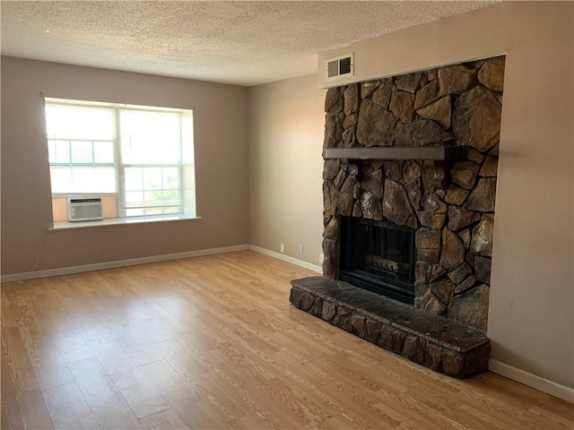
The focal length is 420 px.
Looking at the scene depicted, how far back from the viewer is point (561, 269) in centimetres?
244

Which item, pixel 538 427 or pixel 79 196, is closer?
pixel 538 427

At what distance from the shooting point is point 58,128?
16.6 ft

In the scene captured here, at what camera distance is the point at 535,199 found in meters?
2.54

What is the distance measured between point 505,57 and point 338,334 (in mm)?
2292

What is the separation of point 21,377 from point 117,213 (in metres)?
3.19

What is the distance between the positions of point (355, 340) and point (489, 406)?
1067 mm

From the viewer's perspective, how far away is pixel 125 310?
3840 mm

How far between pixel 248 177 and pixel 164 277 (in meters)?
2.13

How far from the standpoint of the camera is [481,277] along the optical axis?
2.88m

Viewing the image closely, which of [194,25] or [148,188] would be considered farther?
[148,188]

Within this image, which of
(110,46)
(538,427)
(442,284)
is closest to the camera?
(538,427)

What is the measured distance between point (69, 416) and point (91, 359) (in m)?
0.68

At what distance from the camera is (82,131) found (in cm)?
520

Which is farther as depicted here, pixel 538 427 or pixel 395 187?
pixel 395 187

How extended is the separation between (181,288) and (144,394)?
203 cm

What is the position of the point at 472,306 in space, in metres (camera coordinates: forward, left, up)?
(2.95, -1.30, -0.64)

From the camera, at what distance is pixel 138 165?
5648 millimetres

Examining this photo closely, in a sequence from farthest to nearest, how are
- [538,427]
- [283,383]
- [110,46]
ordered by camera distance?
1. [110,46]
2. [283,383]
3. [538,427]

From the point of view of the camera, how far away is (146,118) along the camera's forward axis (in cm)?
567

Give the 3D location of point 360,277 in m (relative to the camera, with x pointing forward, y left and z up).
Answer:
(3.92, -0.69, -0.58)

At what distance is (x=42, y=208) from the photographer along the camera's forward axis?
4.74 meters

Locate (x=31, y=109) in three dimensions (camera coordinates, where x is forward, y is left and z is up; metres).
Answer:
(4.57, 2.78, 1.15)
